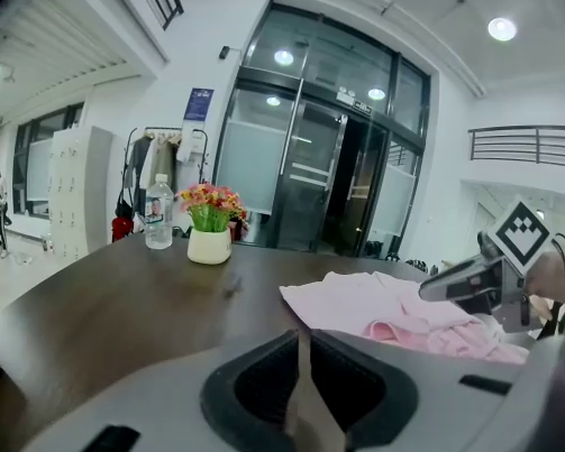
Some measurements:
- far object the point at (449, 192) vs the point at (270, 312): point at (449, 192)
